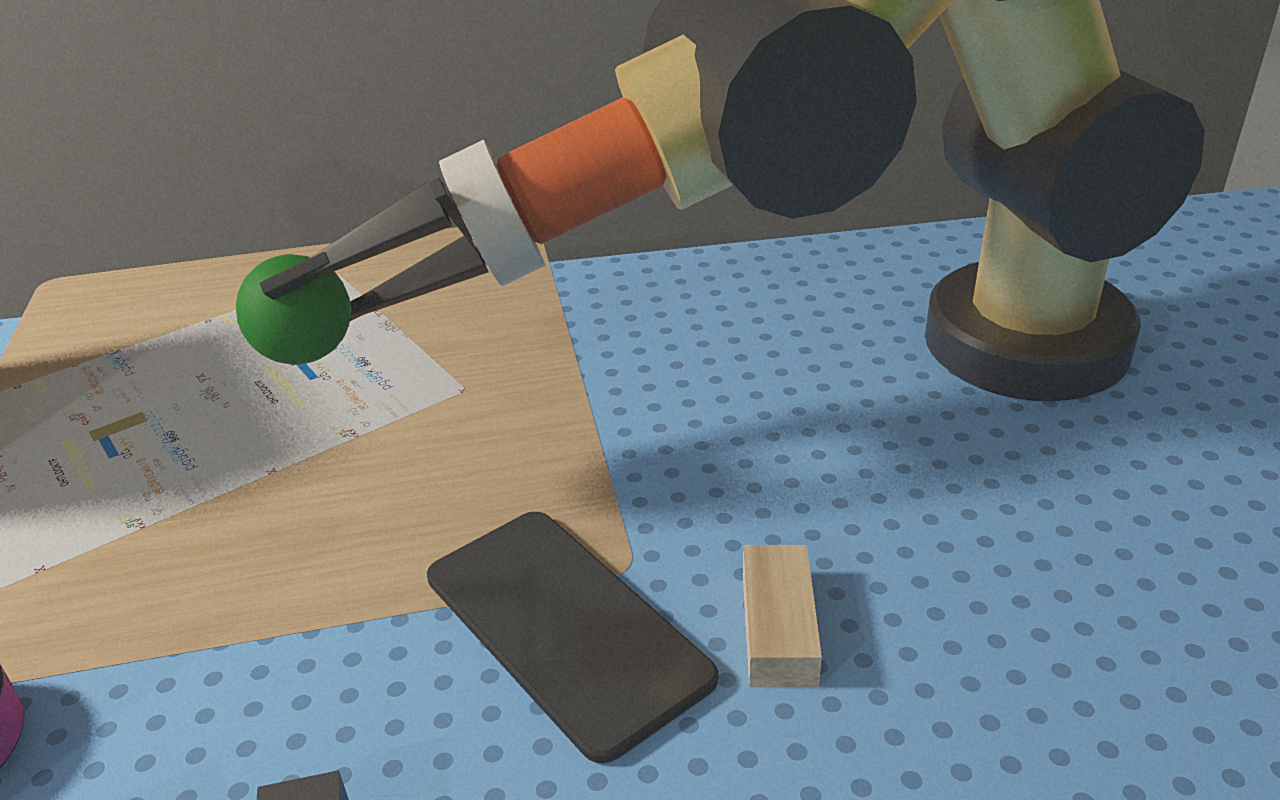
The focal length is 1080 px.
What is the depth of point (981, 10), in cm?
56.0
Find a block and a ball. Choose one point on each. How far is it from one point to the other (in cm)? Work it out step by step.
Block: pixel (780, 617), depth ~ 52.4 cm
Ball: pixel (293, 314), depth ~ 52.9 cm
Gap in the image plane ~ 28.1 cm
Depth gap = 52.9 - 52.4 = 0.5 cm
Distance = sqrt(gap in the image plane**2 + depth gap**2) = sqrt(28.1**2 + 0.5**2) = 28.1 cm
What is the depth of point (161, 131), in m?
1.117
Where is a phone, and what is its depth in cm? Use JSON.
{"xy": [573, 635], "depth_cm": 53.7}
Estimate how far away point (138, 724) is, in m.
0.514
